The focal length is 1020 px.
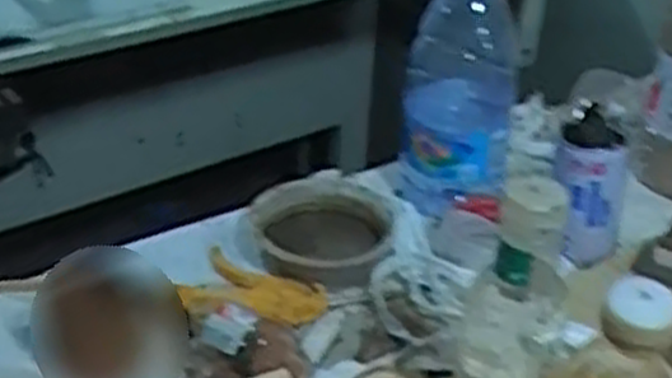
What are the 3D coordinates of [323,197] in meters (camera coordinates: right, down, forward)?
(-0.011, 0.008, 0.962)

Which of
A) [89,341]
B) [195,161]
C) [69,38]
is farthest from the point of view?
[195,161]

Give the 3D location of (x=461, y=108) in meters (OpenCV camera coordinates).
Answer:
(0.119, -0.076, 0.957)

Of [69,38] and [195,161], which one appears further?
[195,161]

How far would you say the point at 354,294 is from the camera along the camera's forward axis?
87.5cm

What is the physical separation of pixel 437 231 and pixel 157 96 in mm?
922

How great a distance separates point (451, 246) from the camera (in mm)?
934

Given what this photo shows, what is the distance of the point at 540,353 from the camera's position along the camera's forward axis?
653mm

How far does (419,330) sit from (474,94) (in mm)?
240

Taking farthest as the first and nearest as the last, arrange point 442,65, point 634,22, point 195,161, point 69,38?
point 195,161
point 634,22
point 69,38
point 442,65

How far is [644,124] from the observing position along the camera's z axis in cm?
104.0

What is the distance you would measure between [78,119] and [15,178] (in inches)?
6.84

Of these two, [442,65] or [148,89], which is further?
[148,89]

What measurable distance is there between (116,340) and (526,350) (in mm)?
340

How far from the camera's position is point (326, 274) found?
891 mm

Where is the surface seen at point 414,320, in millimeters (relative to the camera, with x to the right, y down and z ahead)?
(65, 109, 852)

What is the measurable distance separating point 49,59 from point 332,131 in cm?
92.0

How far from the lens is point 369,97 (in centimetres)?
214.8

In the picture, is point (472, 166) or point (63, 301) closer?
point (63, 301)

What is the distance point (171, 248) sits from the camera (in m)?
0.971

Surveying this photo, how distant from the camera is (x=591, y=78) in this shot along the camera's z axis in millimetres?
1072

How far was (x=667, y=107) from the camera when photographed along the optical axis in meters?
0.973

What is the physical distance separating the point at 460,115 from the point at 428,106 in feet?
0.142
